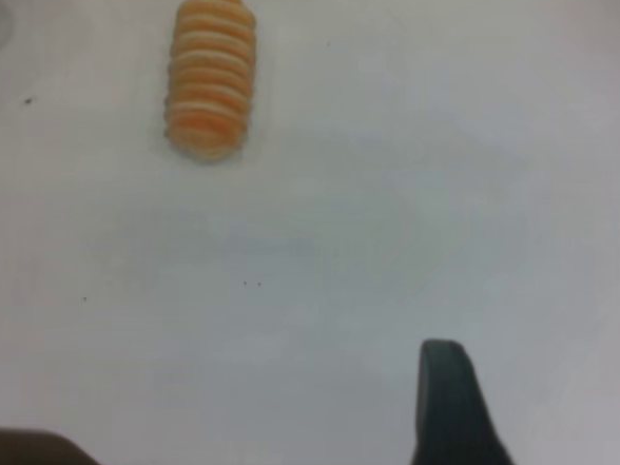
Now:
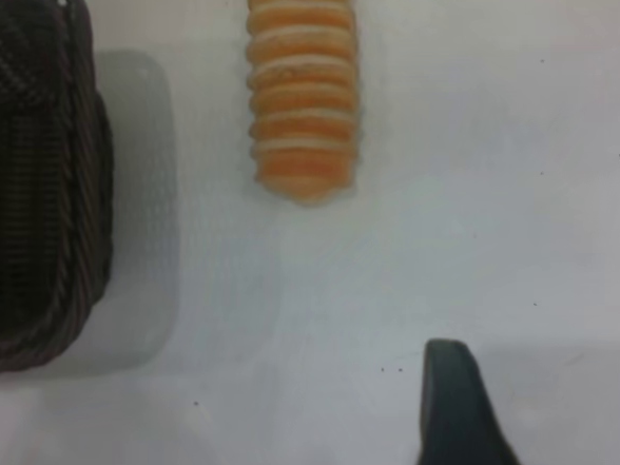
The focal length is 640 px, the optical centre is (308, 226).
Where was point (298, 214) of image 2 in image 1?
[194, 170]
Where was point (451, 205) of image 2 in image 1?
[310, 177]
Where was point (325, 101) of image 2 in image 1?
[228, 84]
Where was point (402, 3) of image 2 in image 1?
[289, 43]
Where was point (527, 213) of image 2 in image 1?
[362, 189]
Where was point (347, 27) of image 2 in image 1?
[250, 44]
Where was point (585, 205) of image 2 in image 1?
[401, 188]
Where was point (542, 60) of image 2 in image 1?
[381, 94]
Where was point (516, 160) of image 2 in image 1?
[358, 154]
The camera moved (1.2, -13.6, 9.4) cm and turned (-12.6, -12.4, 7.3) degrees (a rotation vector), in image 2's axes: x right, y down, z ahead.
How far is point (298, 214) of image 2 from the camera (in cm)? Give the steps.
Match in image 1: (194, 170)
Lens distortion: small
Corrected for the turn = (194, 170) rotated by (12.6, 12.4, -7.3) degrees = (317, 32)
Parallax in y = 32 - 214 = -182 px
Pixels from centre = 32 - 226 = -194 px
Depth = (focal length * move down - pixels from centre * move ahead) / parallax = (640 * (-13.6) - (-194) * 9.4) / (-182) = (-8704 - (-1823.6)) / (-182) = -6880.4 / (-182) = 37.8 cm
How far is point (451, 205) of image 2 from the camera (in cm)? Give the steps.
Match in image 1: (310, 177)
Lens distortion: small
Corrected for the turn = (310, 177) rotated by (12.6, 12.4, -7.3) degrees = (438, 18)
Parallax in y = 18 - 205 = -187 px
Pixels from centre = 18 - 226 = -208 px
Depth = (focal length * move down - pixels from centre * move ahead) / parallax = (640 * (-13.6) - (-208) * 9.4) / (-187) = (-8704 - (-1955.2)) / (-187) = -6748.8 / (-187) = 36.1 cm
